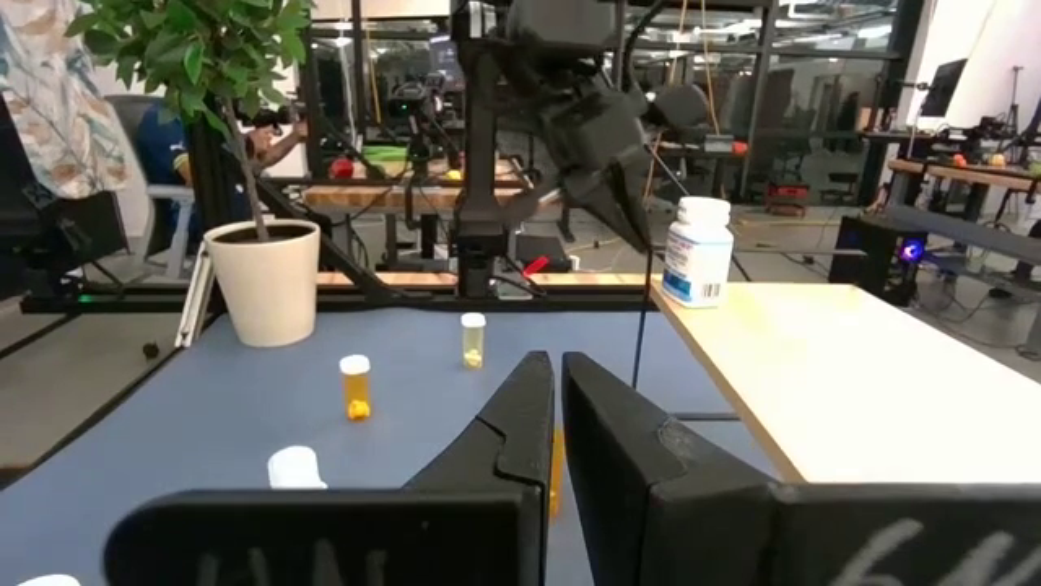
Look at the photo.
- Tell me the actual length of the white bottle at pixel [700, 249]. Answer in centimetres. No need to be exact.
- 9 centimeters
- narrower than 3 centimeters, the white bottle at pixel [700, 249]? Write 1 for yes and 0 for no.
- 0
